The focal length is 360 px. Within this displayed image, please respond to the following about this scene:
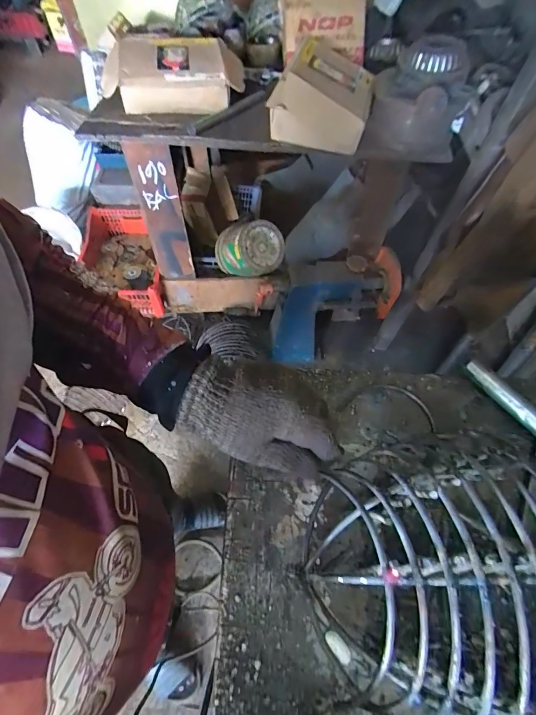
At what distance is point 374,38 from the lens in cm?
103.0

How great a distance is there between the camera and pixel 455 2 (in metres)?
1.091

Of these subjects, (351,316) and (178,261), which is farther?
(351,316)

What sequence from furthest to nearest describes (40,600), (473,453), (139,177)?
(139,177)
(473,453)
(40,600)

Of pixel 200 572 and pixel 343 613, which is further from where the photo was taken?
pixel 200 572

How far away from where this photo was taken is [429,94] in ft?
2.464

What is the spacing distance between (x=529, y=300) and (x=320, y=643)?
4.191 ft

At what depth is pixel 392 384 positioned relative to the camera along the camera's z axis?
0.404 meters

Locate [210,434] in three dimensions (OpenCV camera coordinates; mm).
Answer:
(-50, 66, 308)

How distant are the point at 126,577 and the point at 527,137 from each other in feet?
2.855

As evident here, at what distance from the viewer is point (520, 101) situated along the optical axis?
2.310ft

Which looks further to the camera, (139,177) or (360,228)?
(360,228)

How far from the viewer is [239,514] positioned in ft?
1.094

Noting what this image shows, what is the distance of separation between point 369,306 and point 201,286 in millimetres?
608

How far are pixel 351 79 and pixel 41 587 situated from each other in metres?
1.082

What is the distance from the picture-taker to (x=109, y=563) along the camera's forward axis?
0.224 metres

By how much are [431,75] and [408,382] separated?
0.763 m

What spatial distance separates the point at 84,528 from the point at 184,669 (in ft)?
3.309

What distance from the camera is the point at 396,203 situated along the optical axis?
1247 millimetres

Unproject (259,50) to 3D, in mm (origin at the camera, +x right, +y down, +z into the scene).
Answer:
(-26, -922, 1073)

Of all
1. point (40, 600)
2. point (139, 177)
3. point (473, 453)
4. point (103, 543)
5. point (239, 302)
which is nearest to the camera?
point (40, 600)

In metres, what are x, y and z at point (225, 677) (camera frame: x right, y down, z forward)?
(-0.033, 0.249, 0.278)

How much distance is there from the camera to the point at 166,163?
0.926 m
